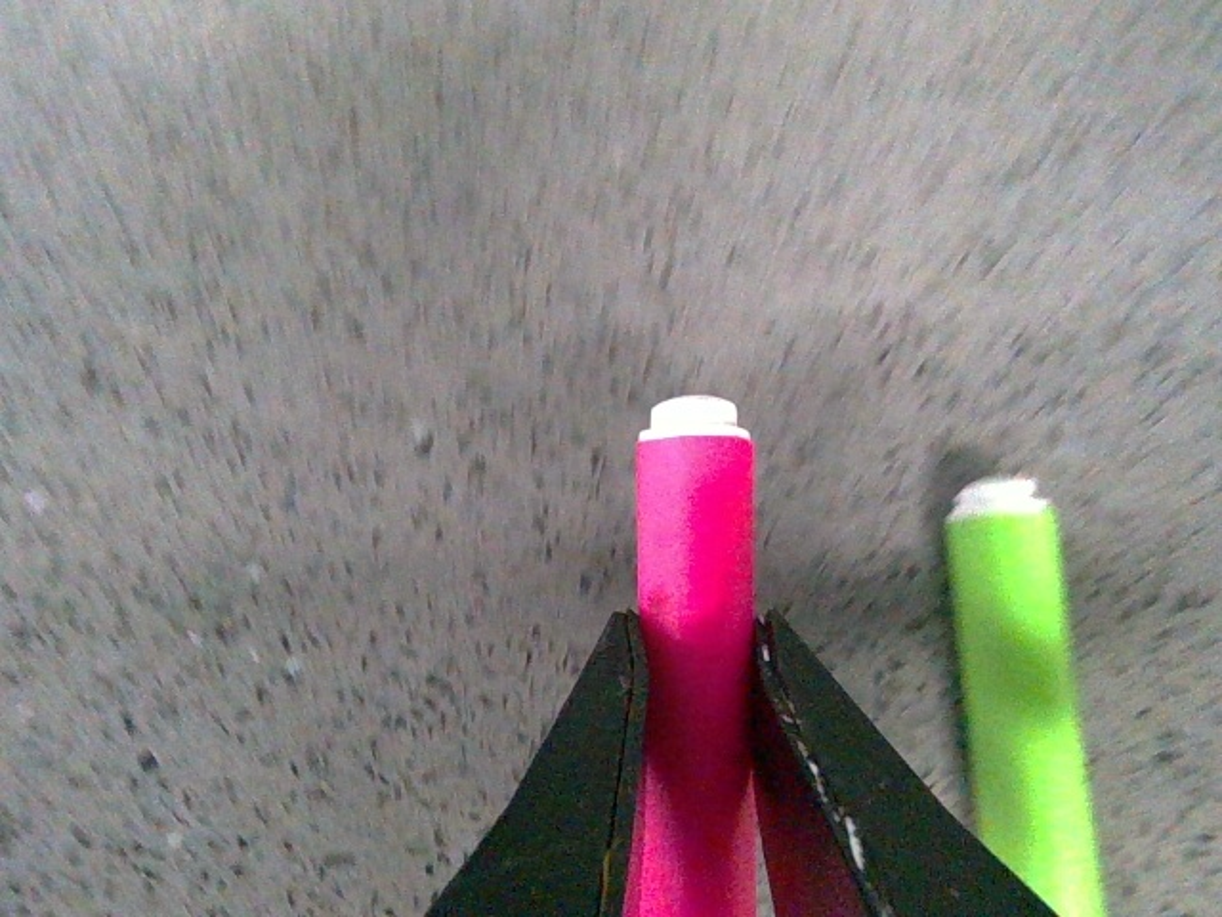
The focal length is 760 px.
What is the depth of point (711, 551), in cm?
9.0
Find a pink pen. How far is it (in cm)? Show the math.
Location: (694, 839)
Opposite edges: (648, 656), (751, 656)
Size in the image = 751 - 648 = 103 px
Physical size ≈ 1.2 cm
Depth = focal length * physical size / size in the image = 760 * 1.2 / 103 = 8.9 cm
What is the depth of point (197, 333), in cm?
14.8
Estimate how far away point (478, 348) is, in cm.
14.4
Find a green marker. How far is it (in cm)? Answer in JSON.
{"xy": [1003, 543], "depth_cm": 11.8}
